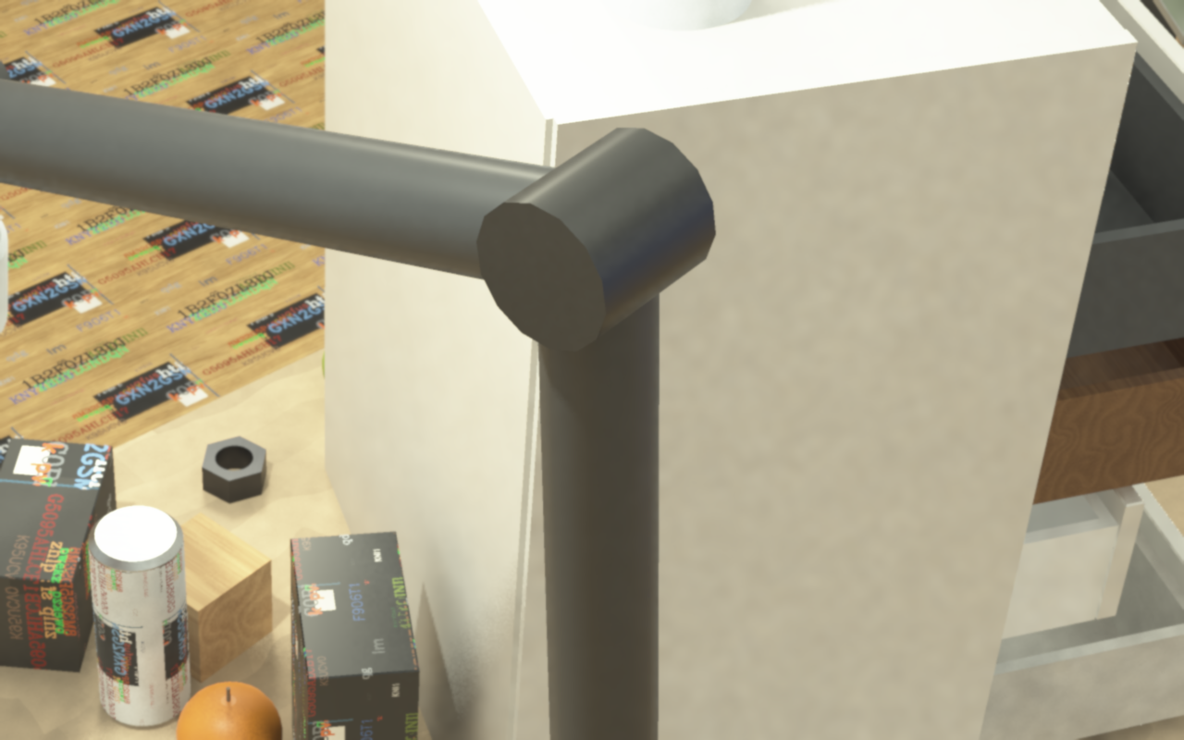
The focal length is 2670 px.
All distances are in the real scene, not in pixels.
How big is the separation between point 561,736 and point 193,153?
10.95 inches

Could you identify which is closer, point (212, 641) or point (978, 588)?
point (978, 588)

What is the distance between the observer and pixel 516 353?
126.0 cm

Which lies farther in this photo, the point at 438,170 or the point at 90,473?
the point at 90,473

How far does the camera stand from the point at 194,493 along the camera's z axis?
1728 mm

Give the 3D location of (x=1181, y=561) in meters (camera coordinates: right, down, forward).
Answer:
(0.351, 0.114, 1.590)

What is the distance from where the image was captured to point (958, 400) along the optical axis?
1.35 m

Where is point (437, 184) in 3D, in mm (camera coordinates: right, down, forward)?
(-57, -68, 984)

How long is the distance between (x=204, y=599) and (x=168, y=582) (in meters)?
0.07

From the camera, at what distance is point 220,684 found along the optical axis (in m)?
1.53

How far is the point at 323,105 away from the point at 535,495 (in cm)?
251.9

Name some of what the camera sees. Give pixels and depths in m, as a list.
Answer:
- can [140, 615]: 1.506 m

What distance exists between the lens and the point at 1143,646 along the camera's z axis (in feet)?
5.11

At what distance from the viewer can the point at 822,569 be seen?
1.39 meters

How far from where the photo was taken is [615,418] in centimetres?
98.1

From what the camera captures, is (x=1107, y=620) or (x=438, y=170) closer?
(x=438, y=170)

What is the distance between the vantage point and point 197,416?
5.861 ft

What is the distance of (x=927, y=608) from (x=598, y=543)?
1.532 ft
